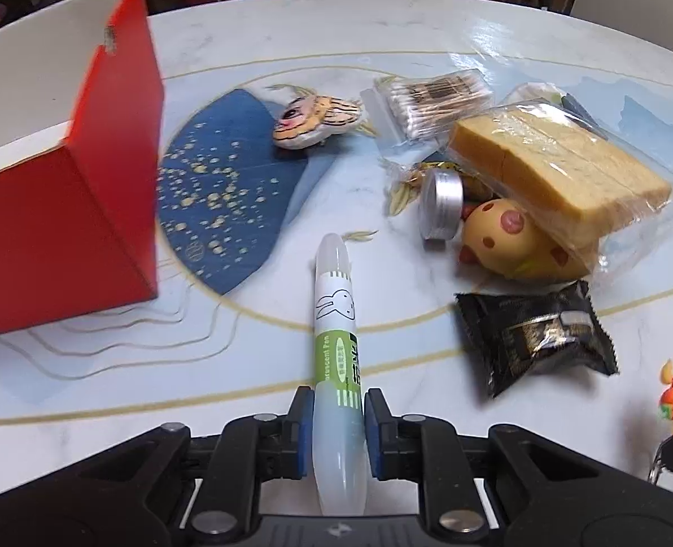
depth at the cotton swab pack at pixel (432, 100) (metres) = 0.28
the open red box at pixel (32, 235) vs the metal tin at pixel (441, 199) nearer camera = open red box
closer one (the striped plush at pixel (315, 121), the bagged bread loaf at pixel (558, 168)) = bagged bread loaf
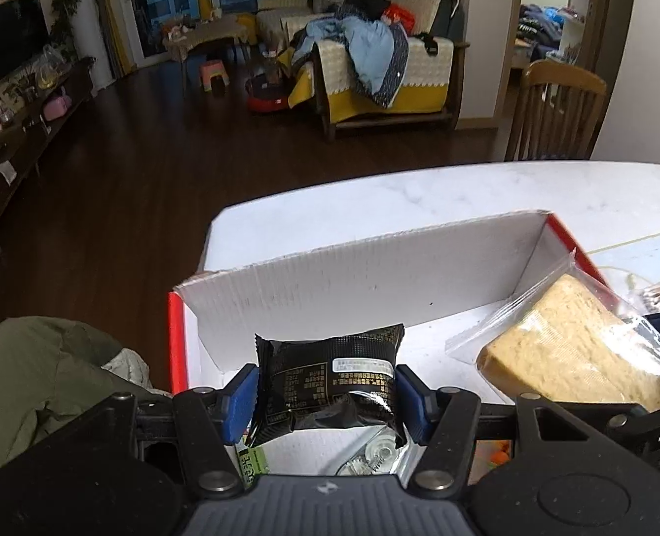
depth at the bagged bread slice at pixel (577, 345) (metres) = 0.15
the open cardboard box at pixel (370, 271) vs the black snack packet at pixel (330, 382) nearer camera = black snack packet
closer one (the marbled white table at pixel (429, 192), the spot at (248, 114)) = marbled white table at pixel (429, 192)
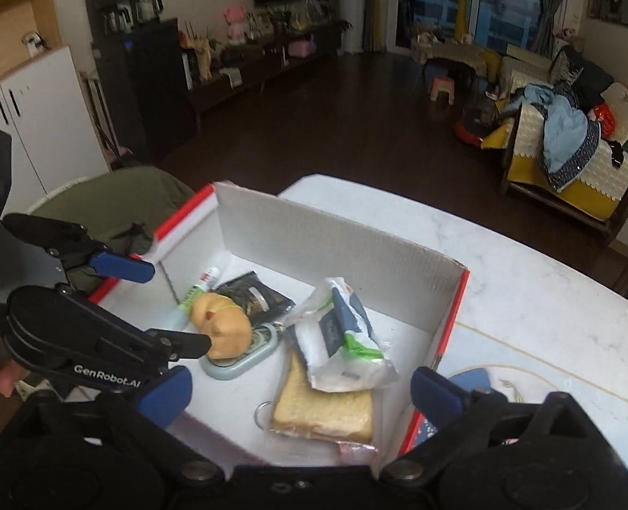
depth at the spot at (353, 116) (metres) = 2.45
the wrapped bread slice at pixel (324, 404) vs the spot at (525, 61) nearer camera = wrapped bread slice at pixel (324, 404)
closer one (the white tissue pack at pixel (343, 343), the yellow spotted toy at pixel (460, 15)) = white tissue pack
